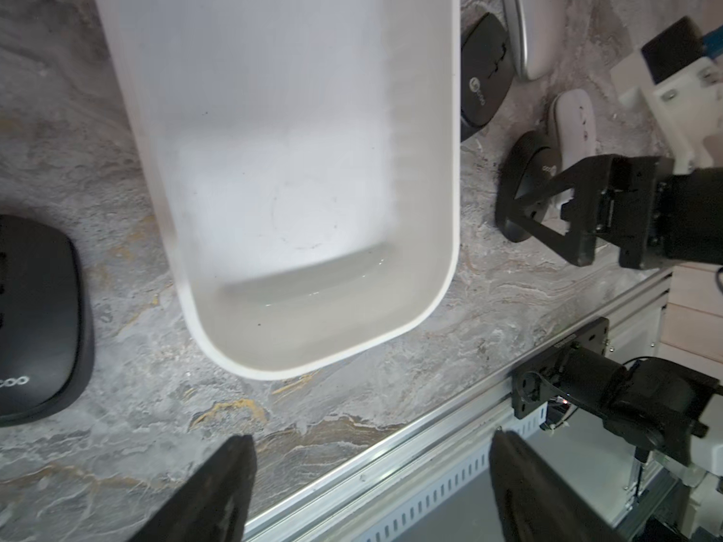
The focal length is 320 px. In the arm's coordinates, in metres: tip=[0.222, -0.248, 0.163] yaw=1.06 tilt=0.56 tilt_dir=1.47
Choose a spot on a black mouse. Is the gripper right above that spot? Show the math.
Black mouse: at (4, 303)
Spot straight below the gripper: (264, 291)
Gap right in the picture ≈ -0.113 m
Gap up in the picture ≈ 0.022 m, after correcting for the viewing angle (in raw pixels, the point is below the landing spot)
Picture right, in the arm's axes = (cos(yaw), sin(yaw)) = (cos(1.06), sin(1.06)) = (0.489, 0.872)
Picture up, in the arm's axes = (-sin(yaw), cos(yaw)) = (-0.872, 0.489)
Move = gap right * picture right + gap up * picture up = -0.113 * (0.489, 0.872) + 0.022 * (-0.872, 0.489) = (-0.074, -0.088) m
Target = tip + move = (0.222, -0.248) + (-0.074, -0.088) = (0.148, -0.336) m
Distance to move = sqrt((-0.074)^2 + (-0.088)^2) = 0.115 m
Lined up (within 0.02 m)? 0.115 >= 0.02, so no
